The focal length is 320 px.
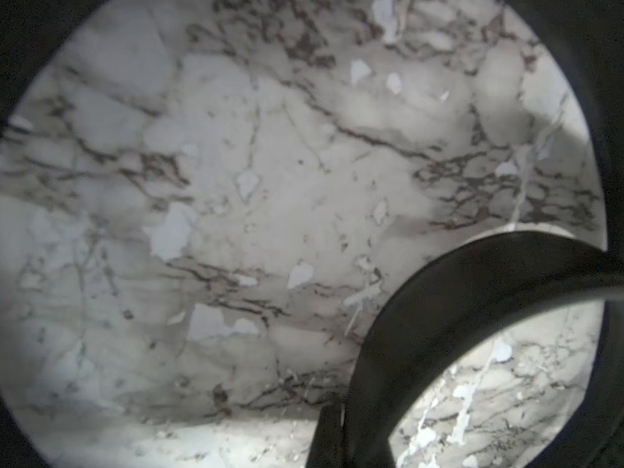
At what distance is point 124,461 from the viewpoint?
92 mm

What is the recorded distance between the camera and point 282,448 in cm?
10.2

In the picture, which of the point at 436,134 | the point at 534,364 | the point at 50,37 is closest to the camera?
the point at 50,37

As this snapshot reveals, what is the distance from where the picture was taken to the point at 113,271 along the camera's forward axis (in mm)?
76

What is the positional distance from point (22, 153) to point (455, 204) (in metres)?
0.098

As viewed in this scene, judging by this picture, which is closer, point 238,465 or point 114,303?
point 114,303

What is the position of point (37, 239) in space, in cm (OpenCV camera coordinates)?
(-5.6, 0.1, 7.2)

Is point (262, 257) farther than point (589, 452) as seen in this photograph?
No

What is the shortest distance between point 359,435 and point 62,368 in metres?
0.071

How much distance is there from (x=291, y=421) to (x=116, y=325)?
0.182 ft

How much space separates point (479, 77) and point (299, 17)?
46 mm

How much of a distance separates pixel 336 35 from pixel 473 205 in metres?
0.056

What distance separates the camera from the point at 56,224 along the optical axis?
0.234 feet

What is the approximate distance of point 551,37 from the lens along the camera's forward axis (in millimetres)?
77

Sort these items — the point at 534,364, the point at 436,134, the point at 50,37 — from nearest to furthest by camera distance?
1. the point at 50,37
2. the point at 436,134
3. the point at 534,364

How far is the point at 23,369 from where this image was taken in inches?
3.12

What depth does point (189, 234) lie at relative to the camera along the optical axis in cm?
7.7

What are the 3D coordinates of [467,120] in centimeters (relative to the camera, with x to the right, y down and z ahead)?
(4.1, -2.8, 8.1)

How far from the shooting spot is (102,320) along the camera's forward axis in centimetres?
7.9

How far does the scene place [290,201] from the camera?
7.9 cm

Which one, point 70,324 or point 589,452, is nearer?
point 70,324

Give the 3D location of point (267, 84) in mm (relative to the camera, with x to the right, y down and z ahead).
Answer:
(-9, -30, 71)

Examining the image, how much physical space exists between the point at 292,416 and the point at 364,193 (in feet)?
0.219
